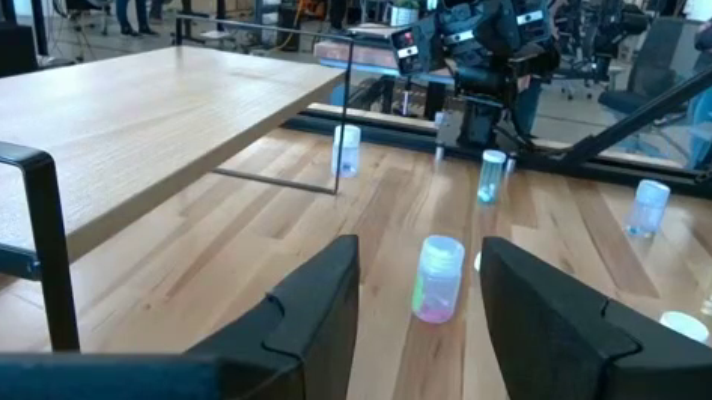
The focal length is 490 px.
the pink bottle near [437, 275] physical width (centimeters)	3.3
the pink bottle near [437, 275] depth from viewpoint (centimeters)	36.0
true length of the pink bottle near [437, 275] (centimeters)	6.9
